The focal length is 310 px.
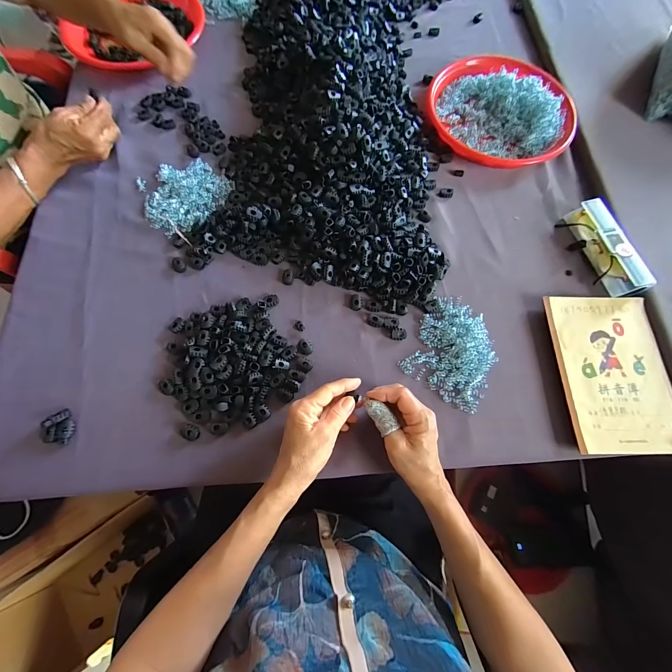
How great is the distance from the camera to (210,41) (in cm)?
62.3

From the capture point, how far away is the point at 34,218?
0.47 m

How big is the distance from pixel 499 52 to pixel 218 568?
0.97 m

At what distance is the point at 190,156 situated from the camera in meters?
0.52

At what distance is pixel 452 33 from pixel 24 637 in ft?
5.19

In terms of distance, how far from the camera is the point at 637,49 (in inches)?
24.74

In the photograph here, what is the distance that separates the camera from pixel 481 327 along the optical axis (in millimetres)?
417

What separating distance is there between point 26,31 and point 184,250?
41.46 inches

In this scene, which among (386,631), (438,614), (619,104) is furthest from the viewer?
(619,104)

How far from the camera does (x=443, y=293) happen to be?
450 mm

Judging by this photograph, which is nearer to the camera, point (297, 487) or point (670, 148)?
point (297, 487)

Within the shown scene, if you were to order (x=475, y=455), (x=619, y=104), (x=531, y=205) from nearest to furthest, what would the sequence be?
(x=475, y=455) < (x=531, y=205) < (x=619, y=104)

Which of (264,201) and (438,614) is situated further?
(264,201)

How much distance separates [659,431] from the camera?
1.273ft

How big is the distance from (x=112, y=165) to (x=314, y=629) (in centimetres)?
69.0

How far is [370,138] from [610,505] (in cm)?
76.3

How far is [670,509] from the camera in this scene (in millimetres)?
436

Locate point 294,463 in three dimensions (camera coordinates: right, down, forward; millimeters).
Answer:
(-40, 125, 300)

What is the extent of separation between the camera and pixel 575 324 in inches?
16.83

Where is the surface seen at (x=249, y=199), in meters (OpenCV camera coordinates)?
(-0.134, -0.211, 0.476)

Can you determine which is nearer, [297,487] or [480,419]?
[297,487]

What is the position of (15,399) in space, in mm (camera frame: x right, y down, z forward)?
(-406, 80, 389)

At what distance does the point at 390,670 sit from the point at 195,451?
0.28m
